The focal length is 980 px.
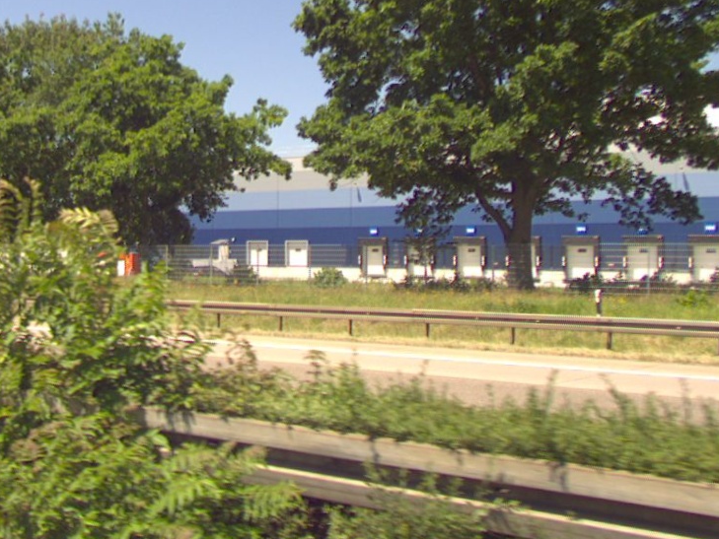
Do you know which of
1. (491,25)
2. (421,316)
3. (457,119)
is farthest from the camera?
(491,25)

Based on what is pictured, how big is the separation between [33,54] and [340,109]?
73.0 feet

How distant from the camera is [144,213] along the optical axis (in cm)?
4929

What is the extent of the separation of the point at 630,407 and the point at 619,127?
111 ft

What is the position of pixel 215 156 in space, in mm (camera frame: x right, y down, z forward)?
(-7332, -5697, 50505)

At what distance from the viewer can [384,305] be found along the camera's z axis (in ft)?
97.1

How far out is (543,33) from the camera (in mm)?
39656

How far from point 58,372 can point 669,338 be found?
1588 centimetres

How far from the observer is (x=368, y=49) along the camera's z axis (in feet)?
141

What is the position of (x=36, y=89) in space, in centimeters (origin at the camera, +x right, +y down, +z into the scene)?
(-1723, -950, 5088)

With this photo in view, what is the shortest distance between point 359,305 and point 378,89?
17.1 meters

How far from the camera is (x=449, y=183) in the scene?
4059 cm

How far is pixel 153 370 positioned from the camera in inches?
554

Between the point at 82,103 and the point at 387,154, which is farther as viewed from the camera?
the point at 82,103

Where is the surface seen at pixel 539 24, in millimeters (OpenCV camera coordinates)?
(6659, -9259, 40589)

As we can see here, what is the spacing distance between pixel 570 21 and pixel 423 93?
604 centimetres

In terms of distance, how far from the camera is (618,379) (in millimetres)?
4394

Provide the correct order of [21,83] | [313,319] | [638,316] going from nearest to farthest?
1. [638,316]
2. [313,319]
3. [21,83]

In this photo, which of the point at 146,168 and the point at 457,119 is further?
the point at 146,168

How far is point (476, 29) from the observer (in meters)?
38.4

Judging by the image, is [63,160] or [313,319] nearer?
[313,319]

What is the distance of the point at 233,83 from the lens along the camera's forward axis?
5078cm

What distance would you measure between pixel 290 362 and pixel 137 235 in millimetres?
47009
